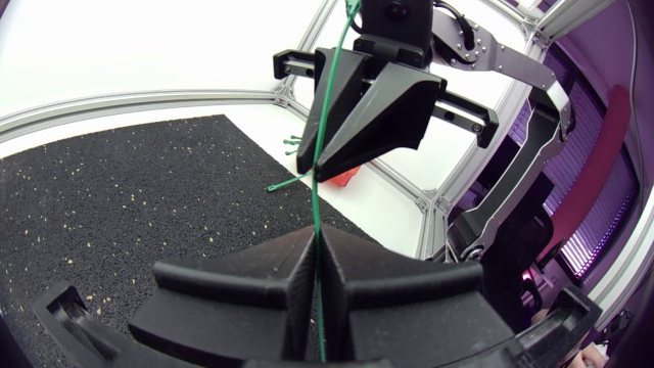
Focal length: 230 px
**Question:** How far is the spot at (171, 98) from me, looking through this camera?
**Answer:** 48.6 cm

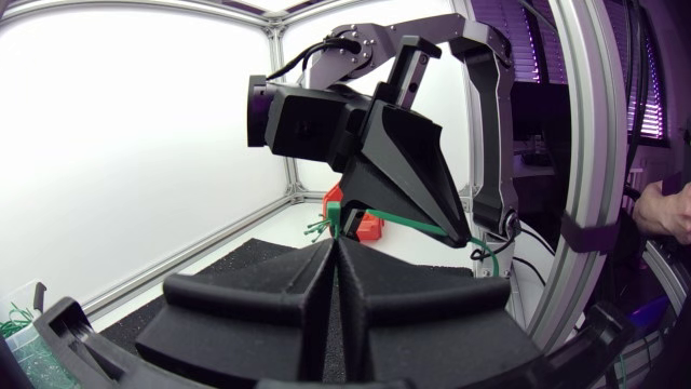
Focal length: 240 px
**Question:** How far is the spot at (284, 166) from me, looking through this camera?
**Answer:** 102.5 cm

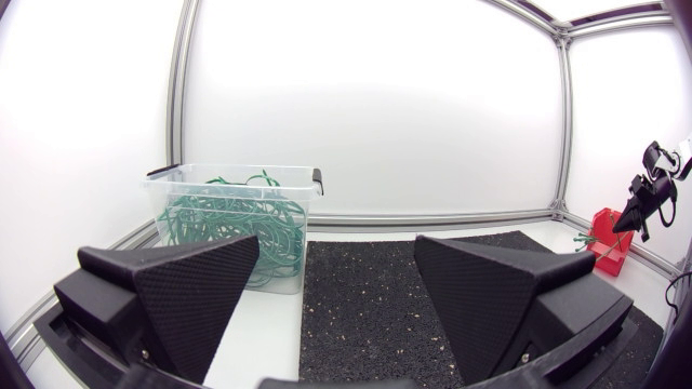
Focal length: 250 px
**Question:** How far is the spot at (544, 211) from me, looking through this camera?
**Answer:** 67.8 cm

